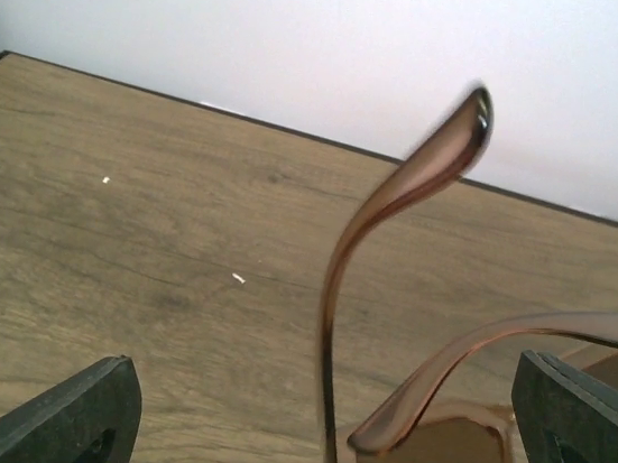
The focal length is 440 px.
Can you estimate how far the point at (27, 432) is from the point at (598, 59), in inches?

22.7 inches.

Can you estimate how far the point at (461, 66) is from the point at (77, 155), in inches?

17.4 inches.

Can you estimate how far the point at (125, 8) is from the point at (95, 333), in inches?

15.5 inches.

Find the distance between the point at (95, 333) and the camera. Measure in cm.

35.9 centimetres.

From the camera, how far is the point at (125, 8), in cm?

52.7 centimetres.

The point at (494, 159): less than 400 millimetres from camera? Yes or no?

No.

